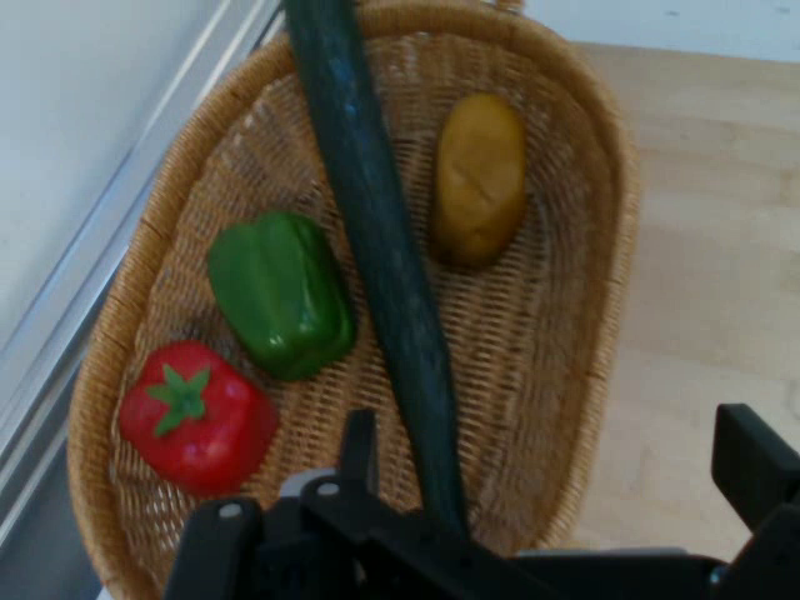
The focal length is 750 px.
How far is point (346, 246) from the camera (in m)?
0.461
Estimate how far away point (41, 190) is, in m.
0.531
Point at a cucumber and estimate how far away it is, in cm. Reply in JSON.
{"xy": [354, 143], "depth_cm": 39.7}
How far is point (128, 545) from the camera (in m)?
0.381
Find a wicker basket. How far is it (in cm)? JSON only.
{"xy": [531, 321], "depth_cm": 41.0}
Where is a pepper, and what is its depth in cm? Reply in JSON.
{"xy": [279, 288], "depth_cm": 39.6}
